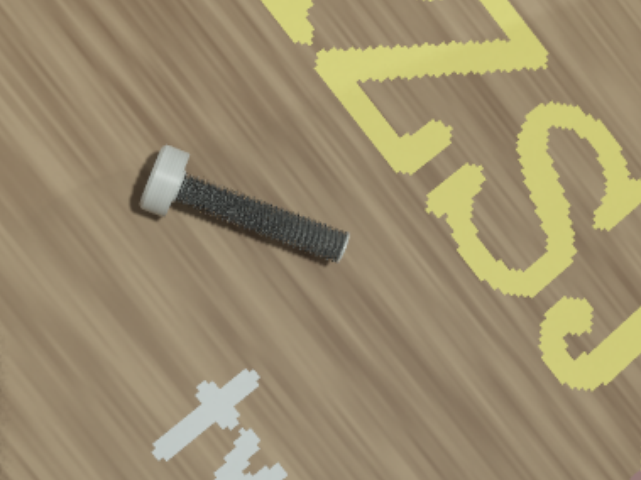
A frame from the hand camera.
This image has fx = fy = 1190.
How far off is the bolt at <237, 208> from pixel <528, 420> in millimetres?
Approx. 54 millimetres.
please estimate depth for pixel <53, 408>
Report lengths in millimetres.
Approx. 165 millimetres.
Measure the straight-line distance from pixel <626, 257> to pixel <203, 76>. Report lengths in millimetres.
Approx. 70 millimetres.
distance pixel <548, 237> and pixel <271, 168>
Report lengths in millimetres.
Approx. 44 millimetres.
If I'm looking through this camera, how far away is pixel <548, 237> in millimetres?
Approx. 182 millimetres.
Range to the bolt at <237, 208> in millimetres?
Approx. 166 millimetres.
How far off is pixel <53, 408> from pixel <452, 0> in millimetres?
Approx. 84 millimetres.
Looking at this photo, what's the depth of pixel <452, 0> in millimetres?
Approx. 184 millimetres.
